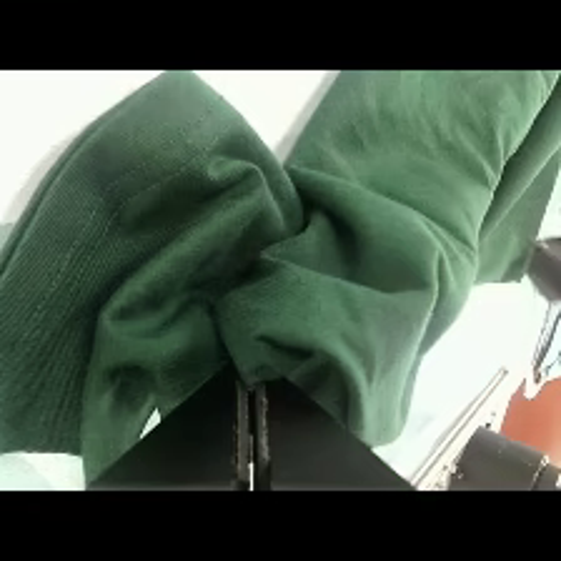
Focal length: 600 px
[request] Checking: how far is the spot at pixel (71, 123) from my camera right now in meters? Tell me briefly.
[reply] Its depth is about 0.148 m.
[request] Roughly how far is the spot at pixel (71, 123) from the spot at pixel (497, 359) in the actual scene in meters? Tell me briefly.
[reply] Looks like 0.626 m.
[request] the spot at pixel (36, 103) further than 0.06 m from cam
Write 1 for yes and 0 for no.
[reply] 1
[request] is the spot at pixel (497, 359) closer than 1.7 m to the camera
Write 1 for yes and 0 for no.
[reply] 1
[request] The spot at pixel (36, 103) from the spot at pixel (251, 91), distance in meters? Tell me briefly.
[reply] About 0.079 m, straight-line.
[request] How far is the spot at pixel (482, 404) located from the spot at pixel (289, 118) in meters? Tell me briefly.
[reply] Straight line: 0.547 m.
